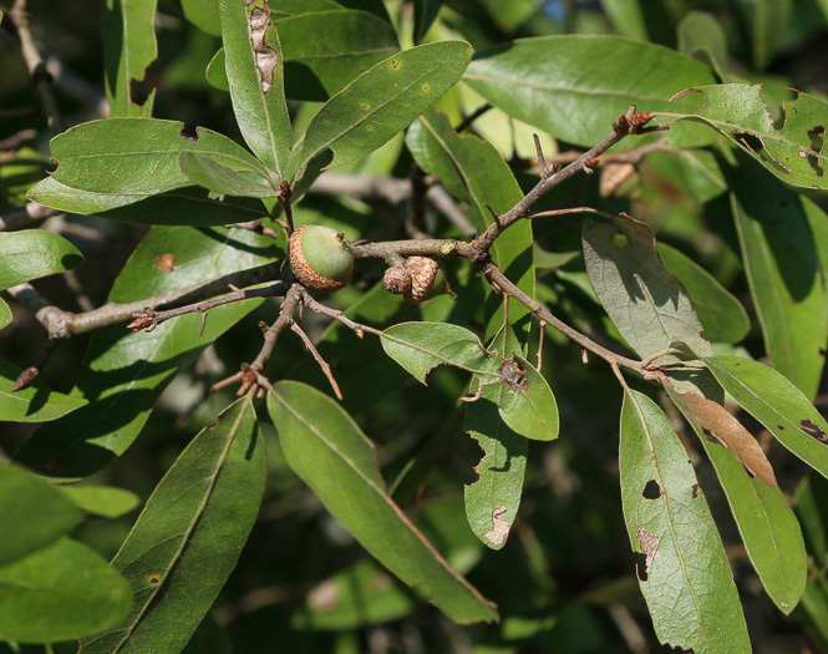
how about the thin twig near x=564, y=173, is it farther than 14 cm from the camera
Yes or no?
yes
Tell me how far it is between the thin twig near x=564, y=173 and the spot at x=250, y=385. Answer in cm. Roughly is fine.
7 cm
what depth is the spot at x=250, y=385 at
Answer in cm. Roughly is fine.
21 cm
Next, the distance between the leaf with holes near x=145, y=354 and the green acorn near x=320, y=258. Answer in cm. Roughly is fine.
6 cm
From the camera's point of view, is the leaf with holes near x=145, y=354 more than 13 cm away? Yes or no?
yes
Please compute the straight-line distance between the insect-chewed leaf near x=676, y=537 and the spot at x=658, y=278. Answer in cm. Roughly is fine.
5 cm
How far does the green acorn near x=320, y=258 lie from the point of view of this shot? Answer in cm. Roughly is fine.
21 cm
